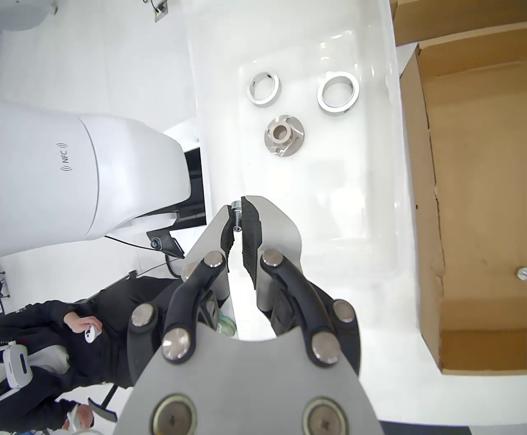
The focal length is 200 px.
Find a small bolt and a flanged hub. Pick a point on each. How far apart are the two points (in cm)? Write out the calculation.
Small bolt: pixel (235, 214), depth ~ 12.7 cm
Flanged hub: pixel (294, 138), depth ~ 25.9 cm
Difference in the image plane ~ 11.9 cm
Depth difference = 25.9 - 12.7 = 13.2 cm
Total distance = sqrt(difference in the image plane**2 + depth difference**2) = sqrt(11.9**2 + 13.2**2) = 17.8 cm
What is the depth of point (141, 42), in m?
1.151
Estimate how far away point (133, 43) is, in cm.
118.4
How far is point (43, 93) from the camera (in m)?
1.805
